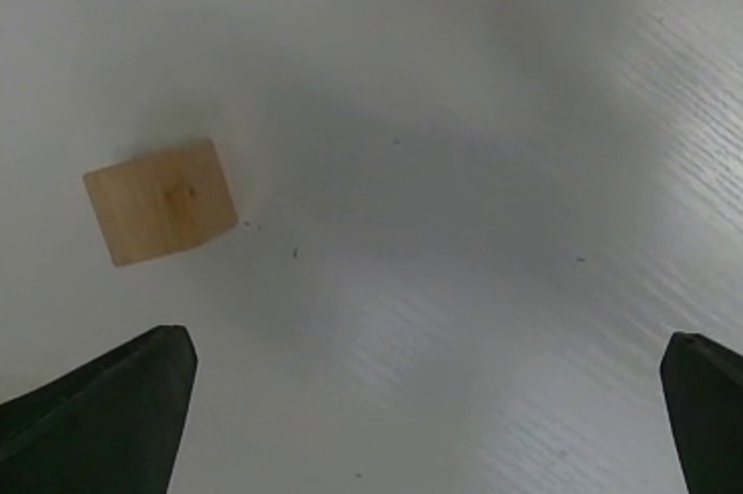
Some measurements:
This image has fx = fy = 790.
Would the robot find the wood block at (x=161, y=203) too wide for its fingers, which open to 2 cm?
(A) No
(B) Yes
(B) Yes

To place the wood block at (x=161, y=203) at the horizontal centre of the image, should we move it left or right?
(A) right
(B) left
(A) right

